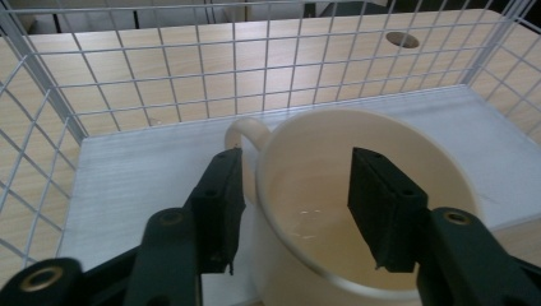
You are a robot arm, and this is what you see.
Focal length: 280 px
Which has the larger depth value, the mug located at 332,211 or point 134,68?
Probably point 134,68.

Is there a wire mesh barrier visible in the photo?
Yes, a wire mesh barrier is visible.

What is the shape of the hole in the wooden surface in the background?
Round

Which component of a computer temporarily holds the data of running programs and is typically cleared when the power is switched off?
Random-access memory (RAM)

how far away is point 296,112 from the camera in this shot
Looks like 263 mm.

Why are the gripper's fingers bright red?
They are black, not red.

